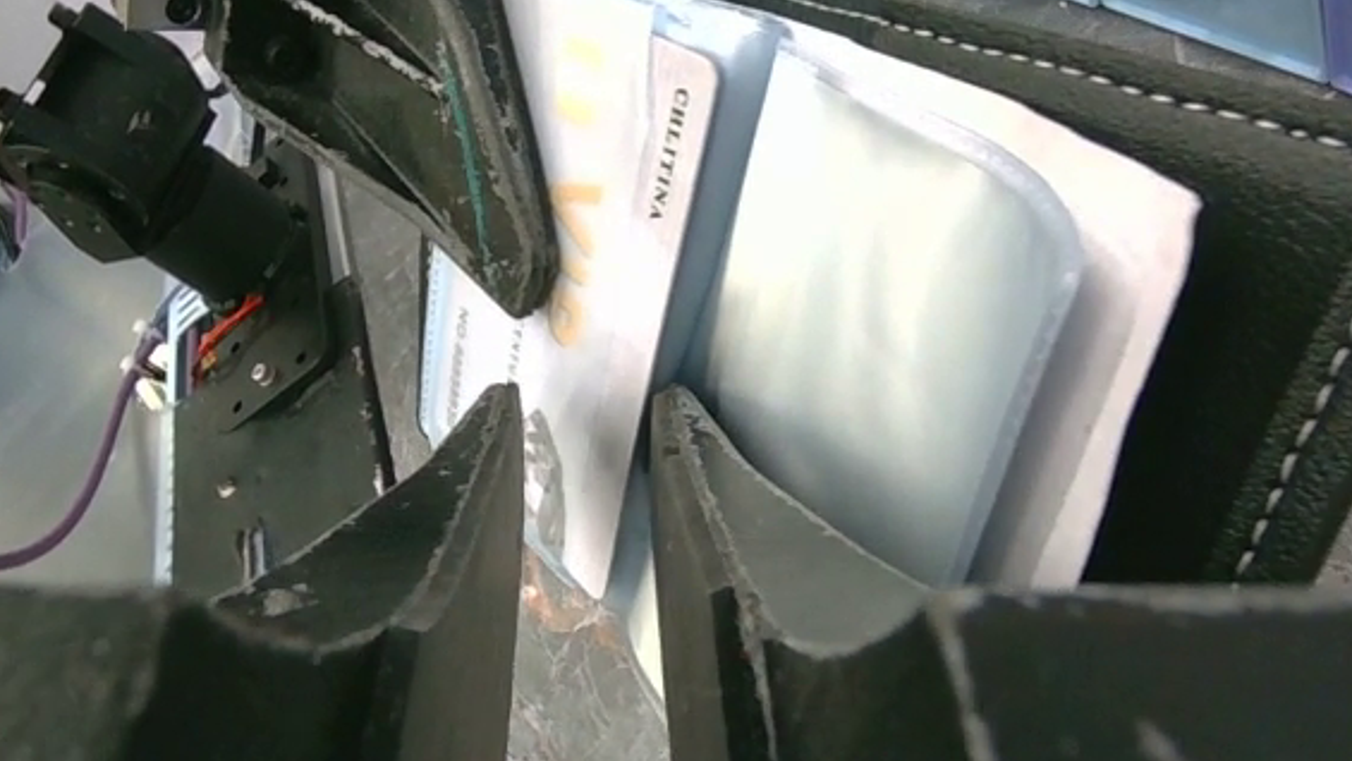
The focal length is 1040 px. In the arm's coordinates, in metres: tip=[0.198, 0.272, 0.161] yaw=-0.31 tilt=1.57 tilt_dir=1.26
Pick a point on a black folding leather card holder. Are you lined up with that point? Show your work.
Black folding leather card holder: pixel (1343, 187)
Spot straight below the gripper: (584, 402)
Error right in the picture ≈ 0.088 m
Error up in the picture ≈ -0.024 m (measured parallel to the ground, though from here the point appears above the landing spot)
Picture right, in the arm's axes = (cos(yaw), sin(yaw)) = (cos(-0.31), sin(-0.31)) = (0.952, -0.305)
Picture up, in the arm's axes = (-sin(yaw), cos(yaw)) = (0.305, 0.952)
Move = error right × picture right + error up × picture up = 0.088 × (0.952, -0.305) + (-0.024) × (0.305, 0.952) = (0.076, -0.050) m
Goal = tip + move = (0.198, 0.272) + (0.076, -0.050) = (0.274, 0.222) m
Length of the move = √(0.076² + (-0.050)²) = 0.091 m
Lined up (within 0.02 m)? 0.091 ≥ 0.02, so no
